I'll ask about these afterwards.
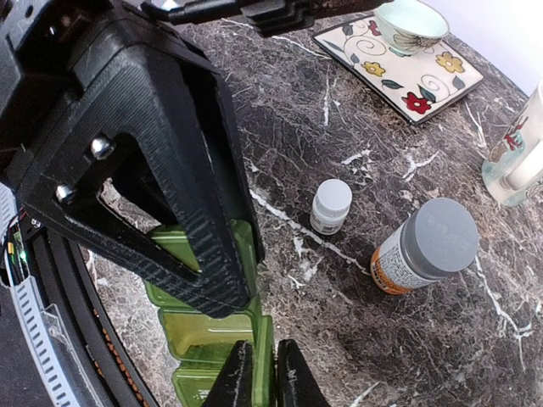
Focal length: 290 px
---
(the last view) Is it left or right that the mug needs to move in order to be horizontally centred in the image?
left
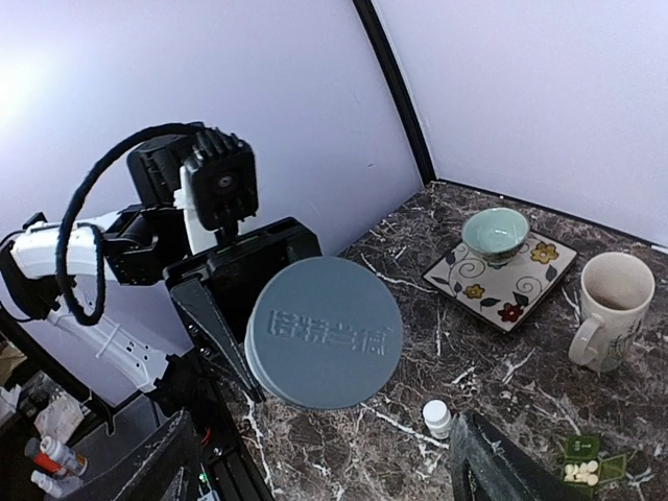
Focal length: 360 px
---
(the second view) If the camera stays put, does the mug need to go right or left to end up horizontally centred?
left
